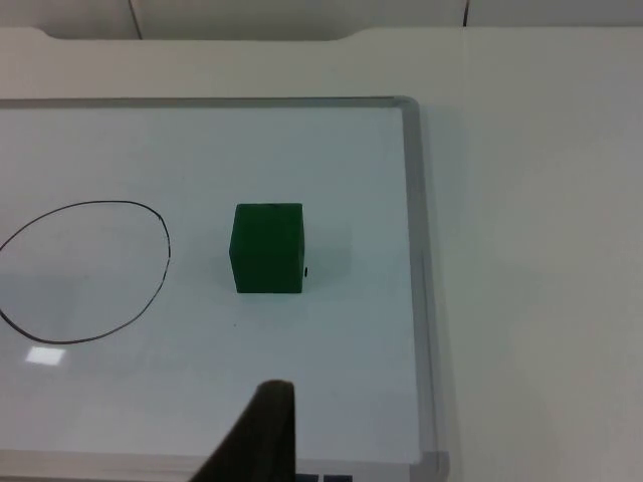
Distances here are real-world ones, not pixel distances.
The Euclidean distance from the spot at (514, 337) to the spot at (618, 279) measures 10 centimetres.
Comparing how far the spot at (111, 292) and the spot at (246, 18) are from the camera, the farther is the spot at (246, 18).
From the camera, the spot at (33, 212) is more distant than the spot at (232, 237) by 10 centimetres.
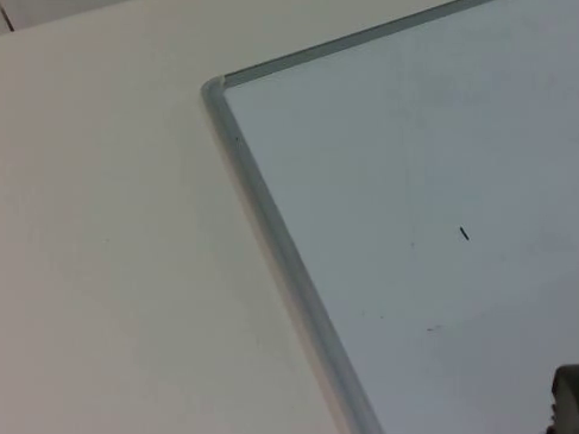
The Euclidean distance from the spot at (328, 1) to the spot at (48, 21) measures 28 centimetres.
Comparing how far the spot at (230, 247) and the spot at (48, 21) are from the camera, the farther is the spot at (48, 21).
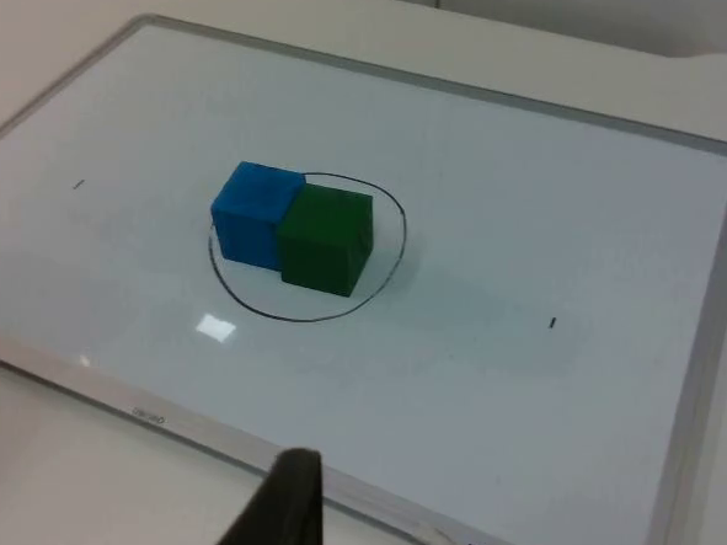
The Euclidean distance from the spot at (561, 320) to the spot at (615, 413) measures 7 centimetres.
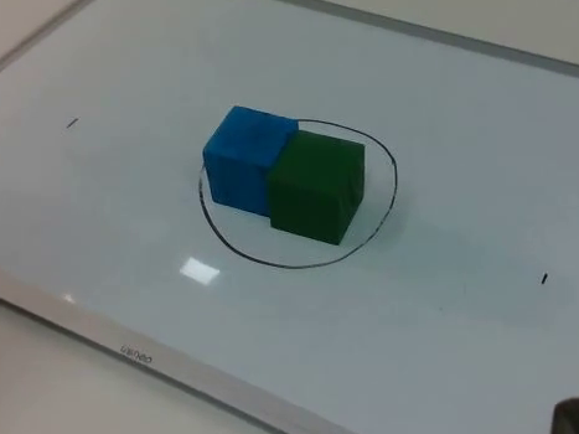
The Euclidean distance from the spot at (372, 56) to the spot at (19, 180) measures 30 centimetres.
